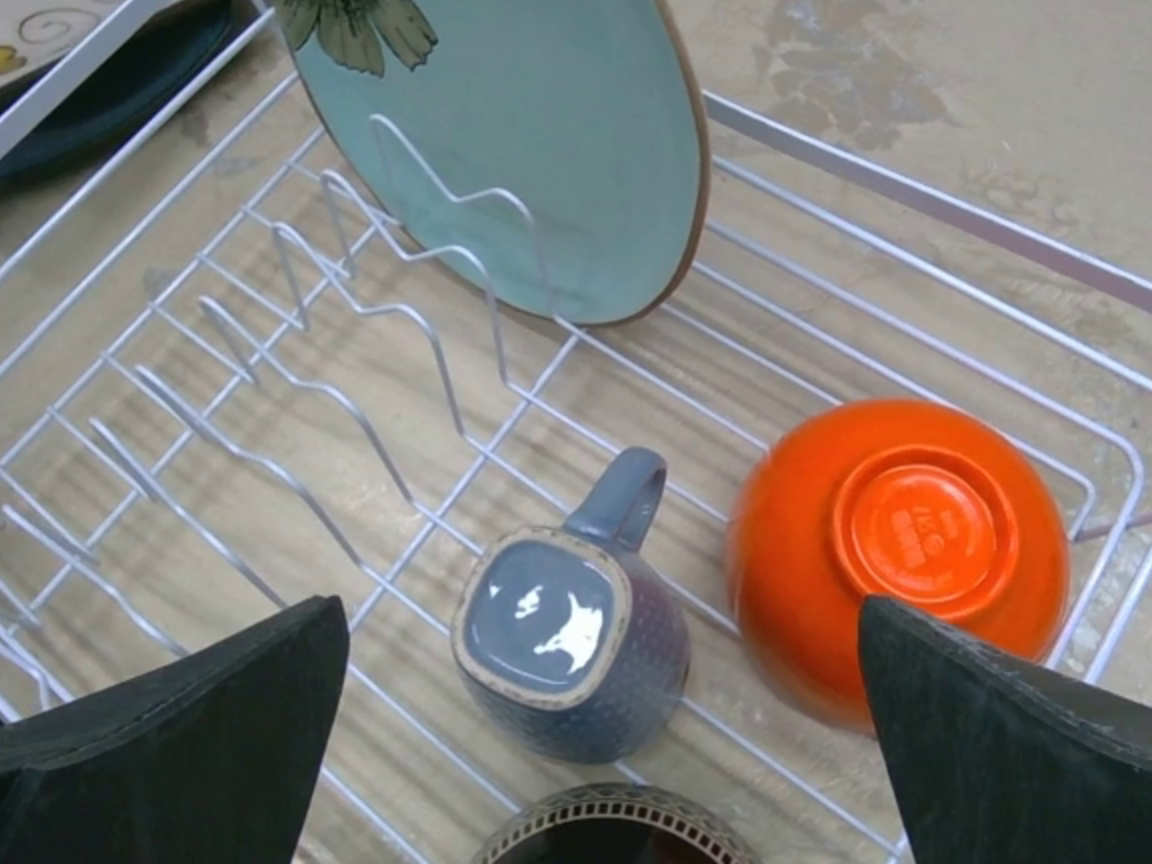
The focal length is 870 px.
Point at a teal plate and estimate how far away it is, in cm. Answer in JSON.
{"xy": [475, 23], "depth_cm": 29.2}
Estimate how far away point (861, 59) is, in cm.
41.6
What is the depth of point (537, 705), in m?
0.21
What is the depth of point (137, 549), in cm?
36.3
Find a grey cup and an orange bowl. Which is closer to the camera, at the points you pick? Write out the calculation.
Grey cup: pixel (569, 635), depth: about 21.2 cm
Orange bowl: pixel (893, 505), depth: about 24.8 cm
Compare the depths: 21.2 < 24.8
Answer: grey cup
